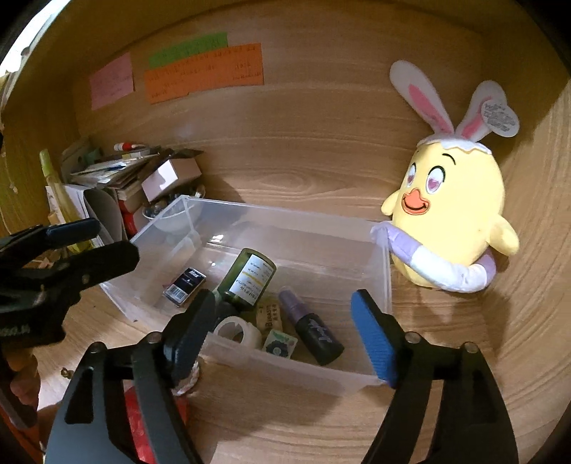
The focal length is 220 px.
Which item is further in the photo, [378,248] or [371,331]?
[378,248]

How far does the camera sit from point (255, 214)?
0.829ft

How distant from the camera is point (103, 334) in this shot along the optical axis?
179 millimetres

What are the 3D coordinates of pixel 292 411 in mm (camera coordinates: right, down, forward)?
(7, 148, 138)

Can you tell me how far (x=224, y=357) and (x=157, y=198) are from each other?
261 millimetres

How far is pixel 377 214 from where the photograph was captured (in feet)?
1.097

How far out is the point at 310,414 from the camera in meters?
0.136

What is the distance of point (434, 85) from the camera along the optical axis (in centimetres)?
19.4

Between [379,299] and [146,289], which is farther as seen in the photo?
[146,289]

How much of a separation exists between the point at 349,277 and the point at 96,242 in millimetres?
404

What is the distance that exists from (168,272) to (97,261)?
18.8cm

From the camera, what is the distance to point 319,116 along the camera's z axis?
0.267 meters

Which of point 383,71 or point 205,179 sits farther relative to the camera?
point 205,179

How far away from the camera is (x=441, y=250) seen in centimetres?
16.8

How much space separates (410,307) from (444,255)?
0.081 metres

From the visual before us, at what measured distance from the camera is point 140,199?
303 mm

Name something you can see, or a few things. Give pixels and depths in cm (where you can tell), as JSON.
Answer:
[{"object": "clear plastic bin", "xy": [384, 271]}, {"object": "purple spray", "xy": [314, 329], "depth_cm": 17.5}, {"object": "tape roll", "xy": [237, 330], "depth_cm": 17.9}, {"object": "green bottle", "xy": [246, 279], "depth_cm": 19.9}, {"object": "wooden desk", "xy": [322, 422], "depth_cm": 12.9}]

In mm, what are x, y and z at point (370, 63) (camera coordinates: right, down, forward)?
(110, -216, 207)
